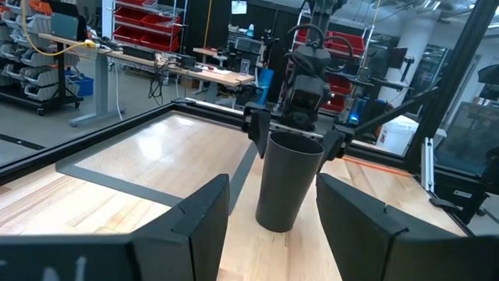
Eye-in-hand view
### What's the sideways correction so the jaws line up with the cup at pixel (288, 183)? (Unit: centimeters) Roughly is fine. Format: JSON Count left as positive.
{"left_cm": -4}

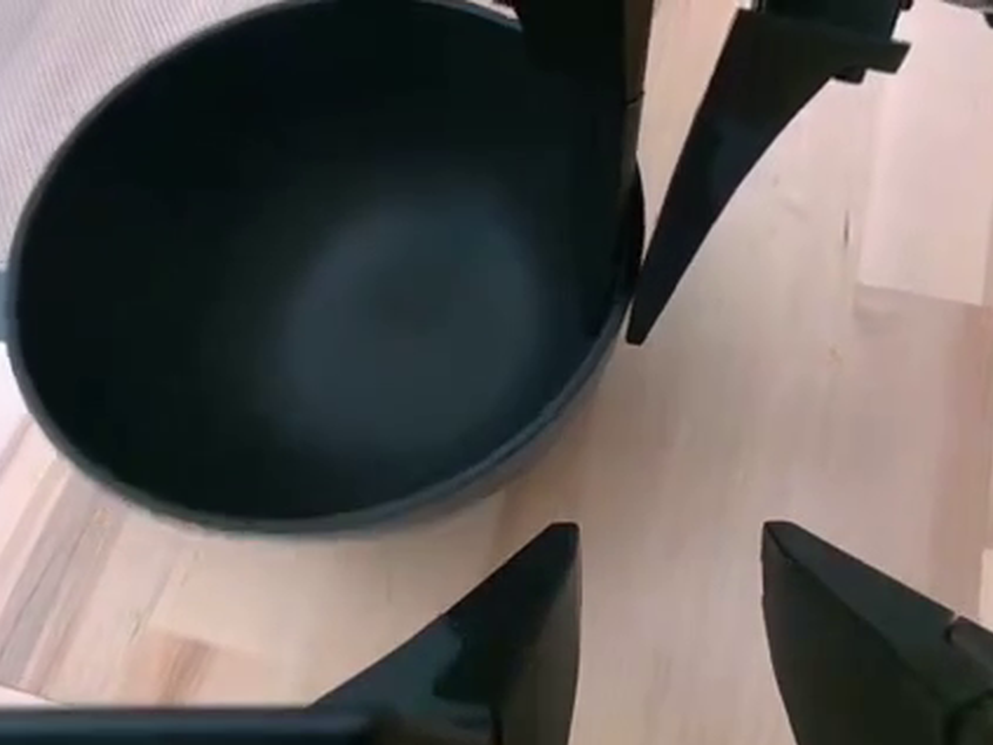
### What's the sideways correction so the jaws line up with the black bowl at pixel (320, 259)? (Unit: centimeters) Roughly is fine. Format: JSON Count left as positive.
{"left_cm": 10}

